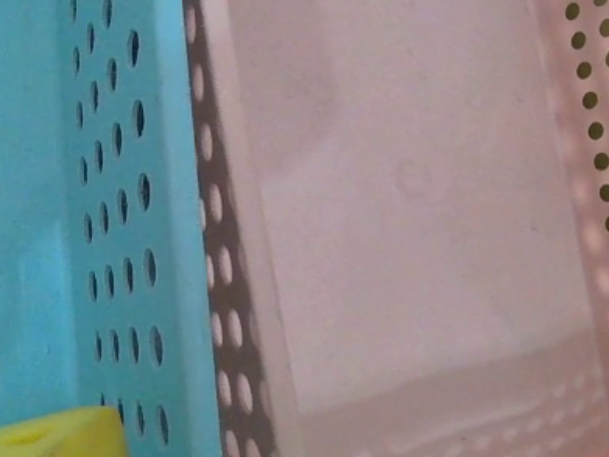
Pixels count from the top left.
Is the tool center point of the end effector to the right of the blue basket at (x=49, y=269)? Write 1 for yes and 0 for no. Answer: 1
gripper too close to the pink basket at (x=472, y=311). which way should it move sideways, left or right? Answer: left
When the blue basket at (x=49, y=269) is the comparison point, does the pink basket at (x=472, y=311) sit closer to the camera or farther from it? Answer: farther
